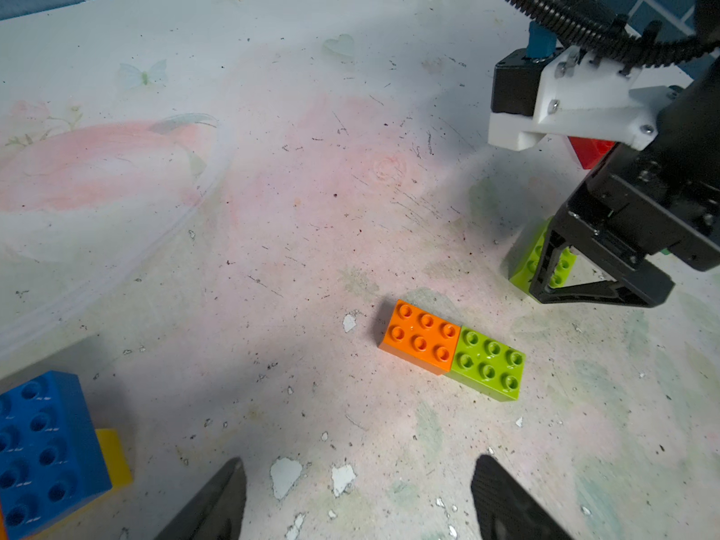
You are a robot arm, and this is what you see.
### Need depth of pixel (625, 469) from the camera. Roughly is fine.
About 20 centimeters.

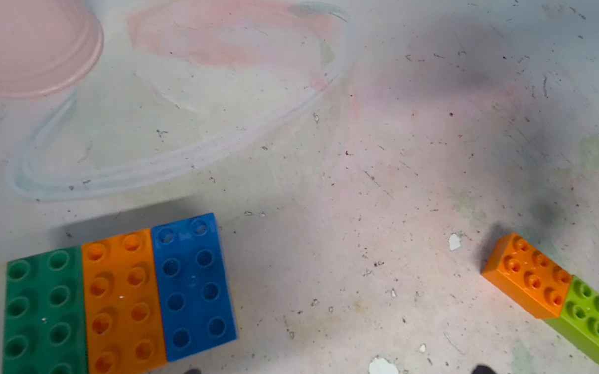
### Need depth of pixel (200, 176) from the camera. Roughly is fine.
About 24 centimeters.

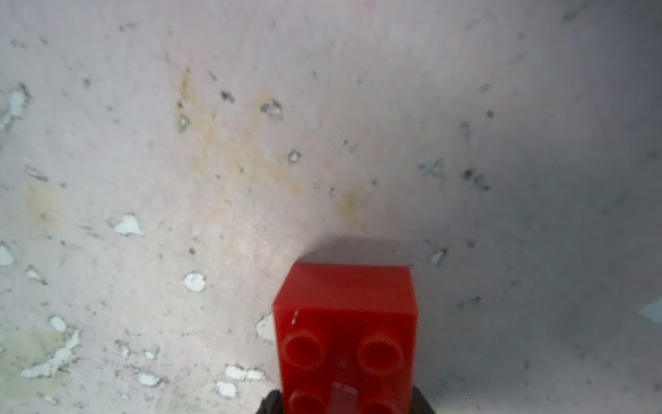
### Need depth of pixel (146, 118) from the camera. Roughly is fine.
About 8 centimeters.

